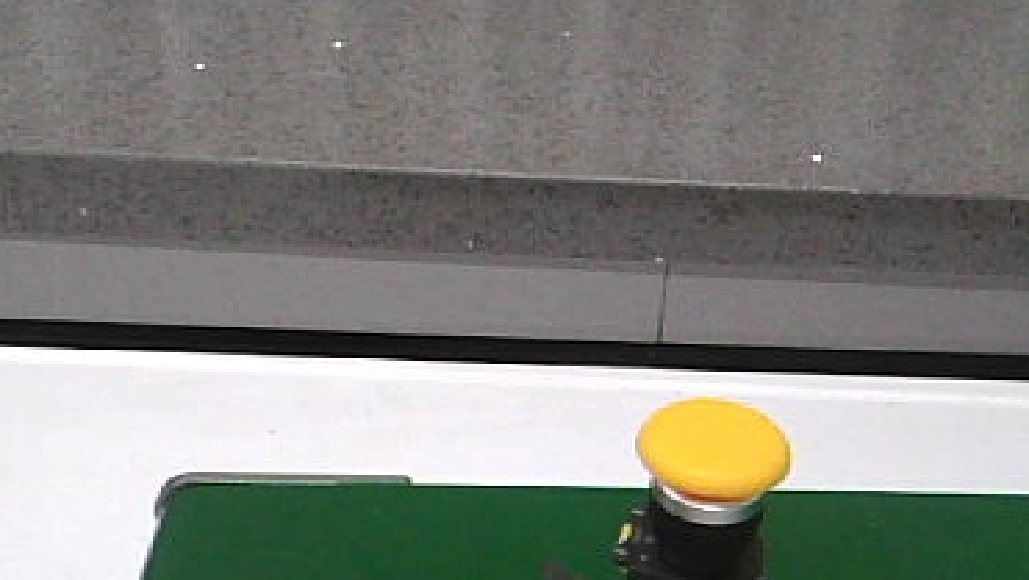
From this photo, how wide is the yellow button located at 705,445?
I'd estimate 36 millimetres.
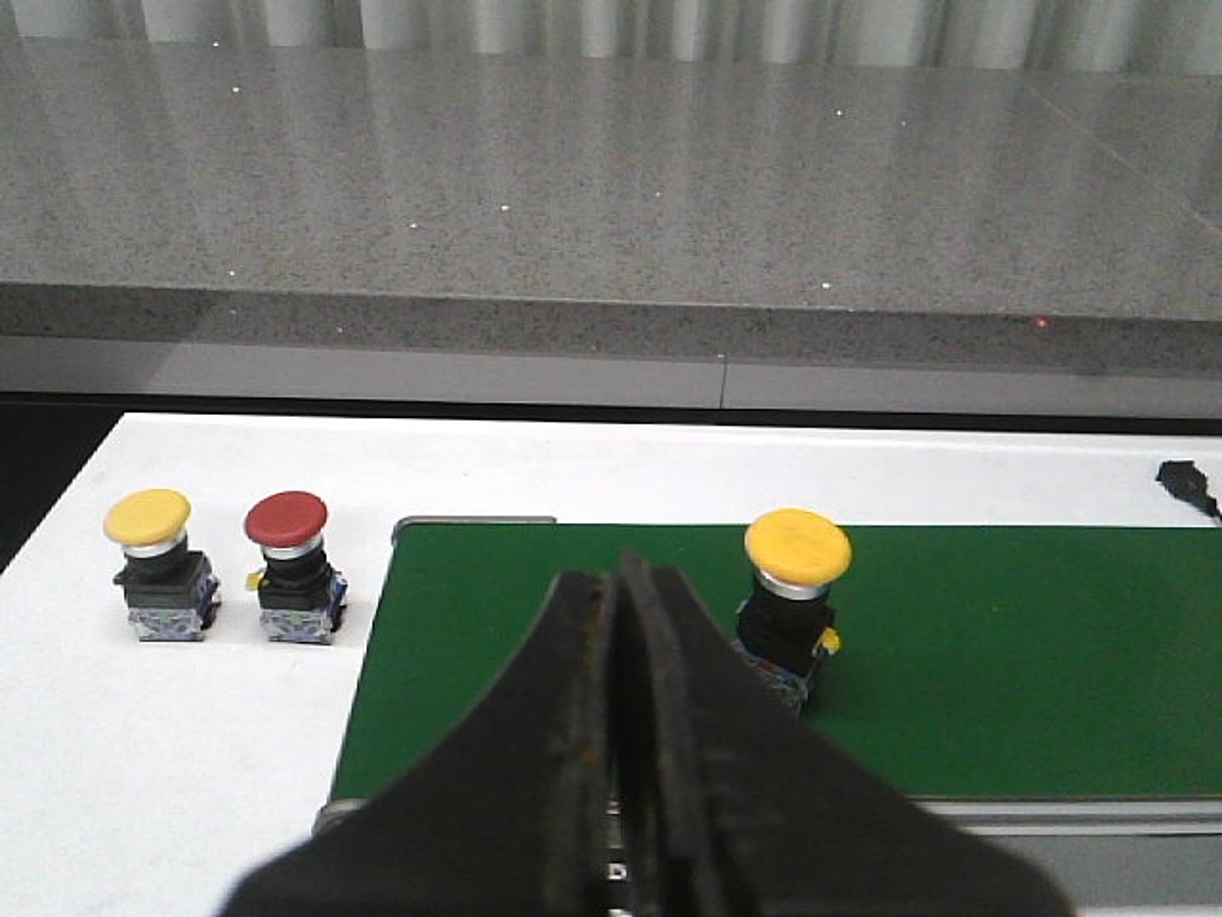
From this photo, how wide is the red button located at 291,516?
I'd estimate 36 millimetres.
